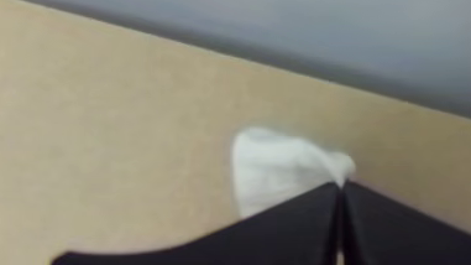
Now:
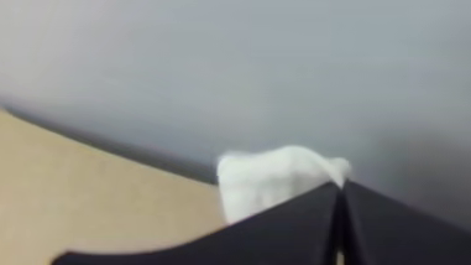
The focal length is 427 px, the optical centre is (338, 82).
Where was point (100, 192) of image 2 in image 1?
[68, 61]
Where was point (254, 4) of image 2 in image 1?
out of view
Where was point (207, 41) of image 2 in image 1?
out of view
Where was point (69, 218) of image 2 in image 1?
[33, 92]
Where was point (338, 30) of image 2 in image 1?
out of view
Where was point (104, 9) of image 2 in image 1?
out of view
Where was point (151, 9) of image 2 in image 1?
out of view
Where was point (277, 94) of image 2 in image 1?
out of view
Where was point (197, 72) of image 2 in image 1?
out of view
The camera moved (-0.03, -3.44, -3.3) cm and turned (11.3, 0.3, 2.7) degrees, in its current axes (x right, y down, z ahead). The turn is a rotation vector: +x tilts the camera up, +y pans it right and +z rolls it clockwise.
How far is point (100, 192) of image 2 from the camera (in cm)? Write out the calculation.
In image 1: (68, 61)
Lens distortion: too large to triangulate
Depth by eye ≈ 23.4 cm
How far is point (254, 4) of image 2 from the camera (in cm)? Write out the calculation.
In image 1: out of view, so can't triangulate
Depth by eye ≈ 17.7 cm
